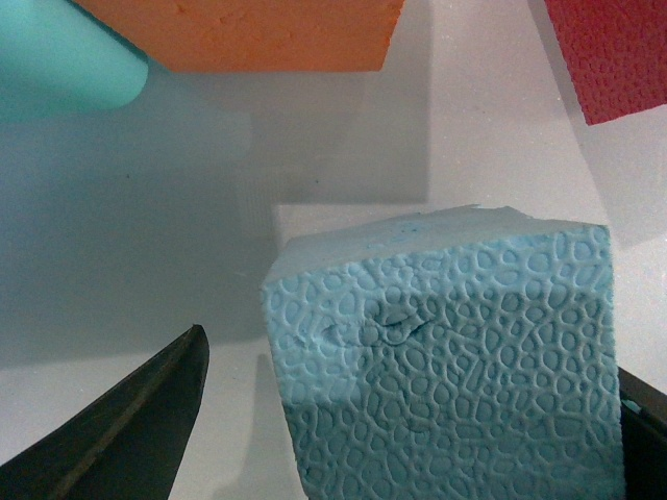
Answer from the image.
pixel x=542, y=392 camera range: 7.1 cm.
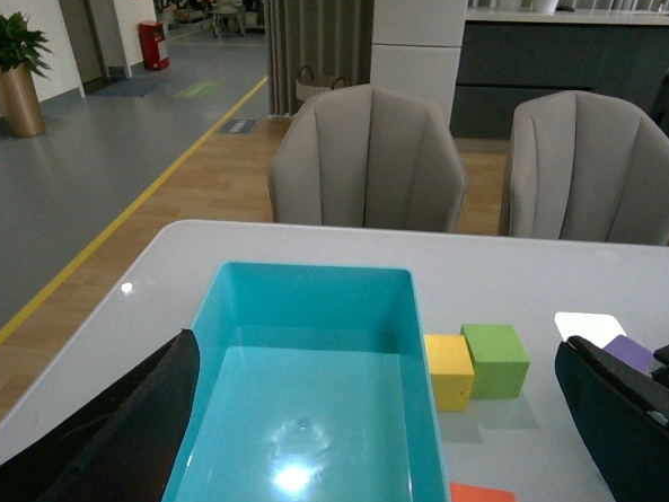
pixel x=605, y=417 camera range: 8.4 cm.
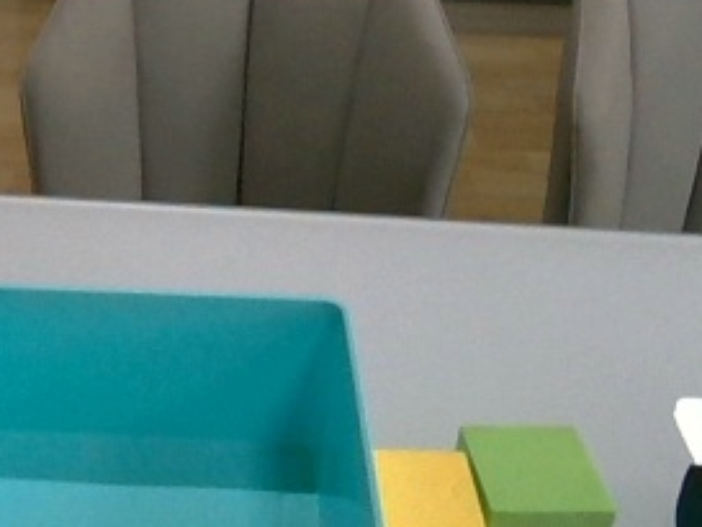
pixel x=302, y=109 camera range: 99.2 cm.
